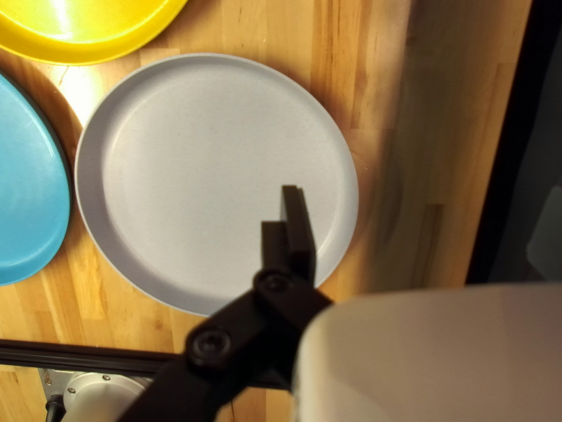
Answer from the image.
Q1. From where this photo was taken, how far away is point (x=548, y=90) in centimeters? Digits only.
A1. 33

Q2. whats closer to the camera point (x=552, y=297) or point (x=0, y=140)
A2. point (x=552, y=297)

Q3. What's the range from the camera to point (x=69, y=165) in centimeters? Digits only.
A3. 38

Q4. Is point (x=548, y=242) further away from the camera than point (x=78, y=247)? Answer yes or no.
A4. no

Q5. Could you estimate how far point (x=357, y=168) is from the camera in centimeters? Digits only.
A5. 37

